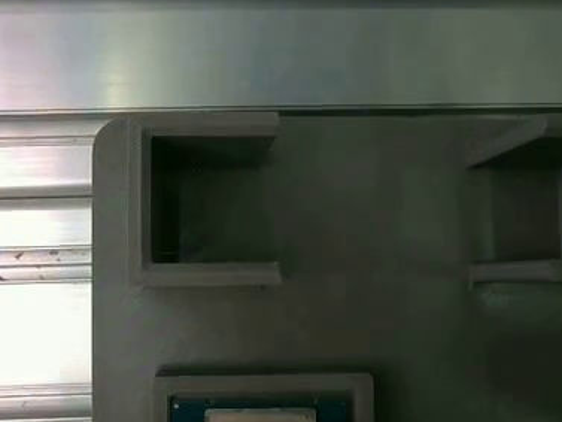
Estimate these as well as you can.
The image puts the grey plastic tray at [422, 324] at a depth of 173 millimetres.
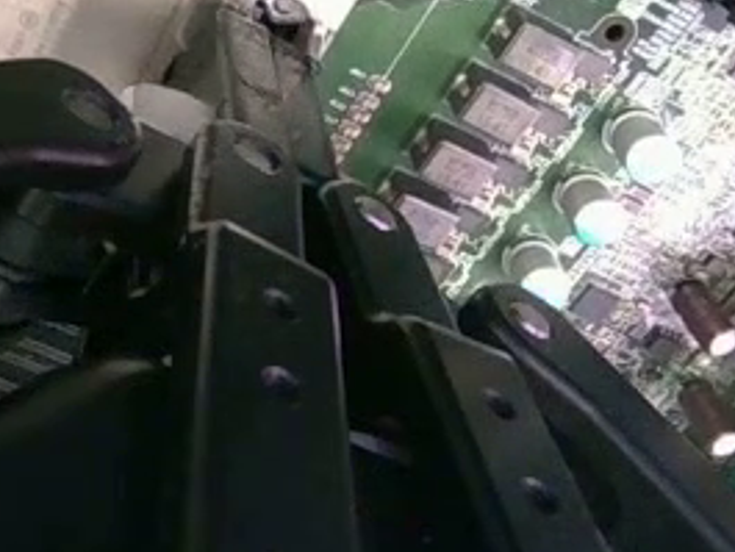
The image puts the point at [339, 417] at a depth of 85 millimetres.
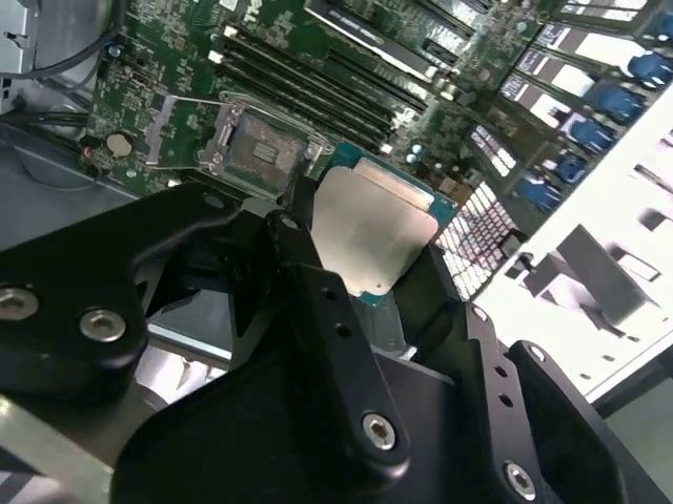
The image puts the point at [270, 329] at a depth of 90 millimetres.
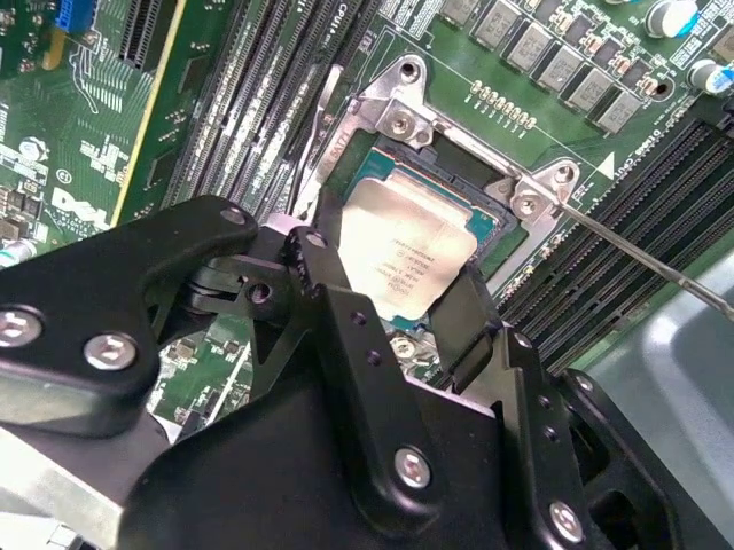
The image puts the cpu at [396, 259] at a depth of 147 millimetres.
